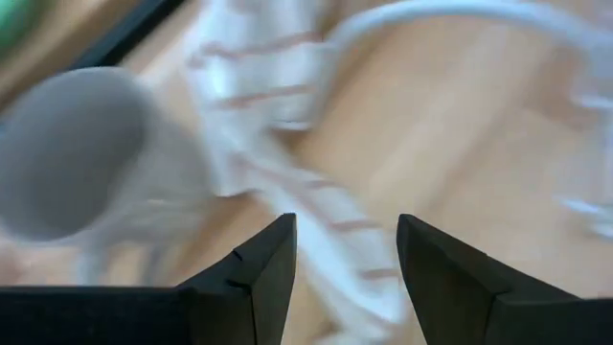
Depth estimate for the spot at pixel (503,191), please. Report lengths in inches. approx. 8.5 in
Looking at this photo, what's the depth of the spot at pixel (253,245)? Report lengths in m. approx. 0.079 m
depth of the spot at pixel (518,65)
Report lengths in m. approx. 0.245 m
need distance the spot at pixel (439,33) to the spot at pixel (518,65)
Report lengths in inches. approx. 2.7 in
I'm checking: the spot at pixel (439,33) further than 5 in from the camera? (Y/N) Y
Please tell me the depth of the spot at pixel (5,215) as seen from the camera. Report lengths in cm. approx. 16.0 cm
